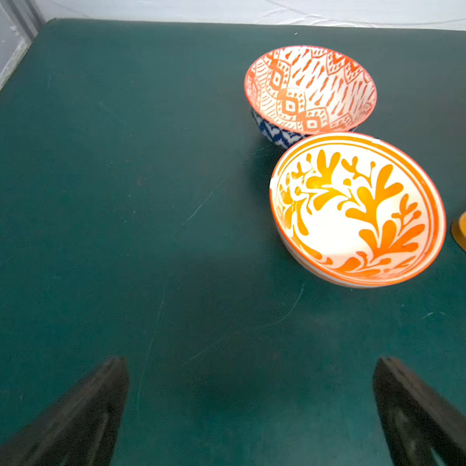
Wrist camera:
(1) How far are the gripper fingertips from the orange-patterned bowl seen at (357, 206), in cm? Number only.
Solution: 16.5
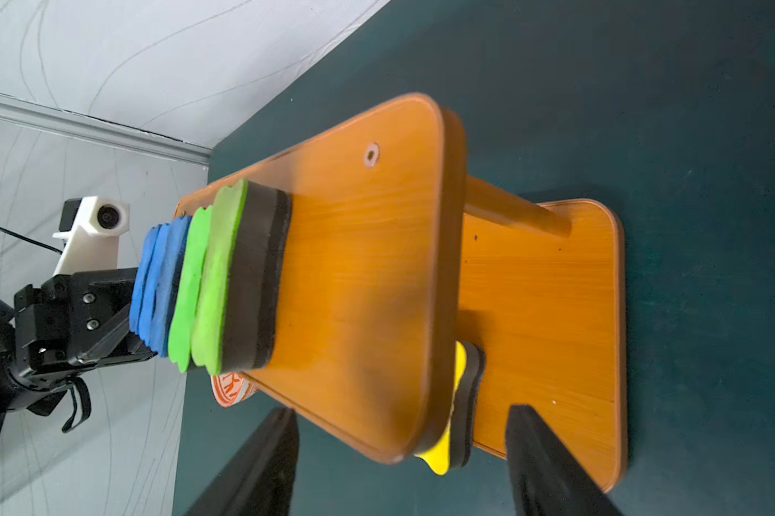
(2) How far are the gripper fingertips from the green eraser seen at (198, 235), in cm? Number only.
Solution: 11.8
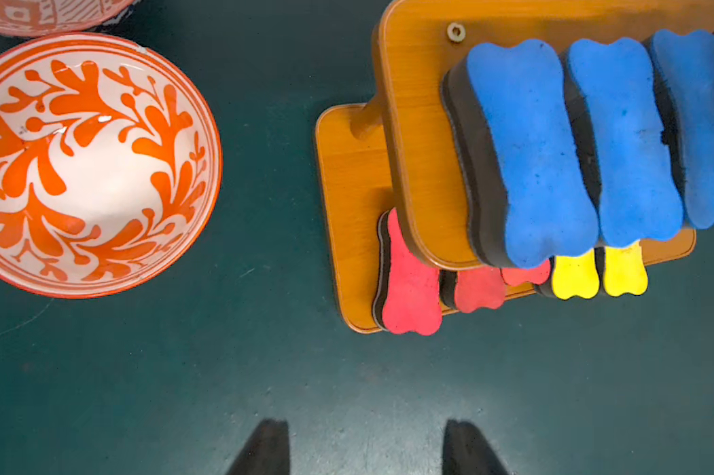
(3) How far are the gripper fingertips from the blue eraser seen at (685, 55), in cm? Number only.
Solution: 17.3
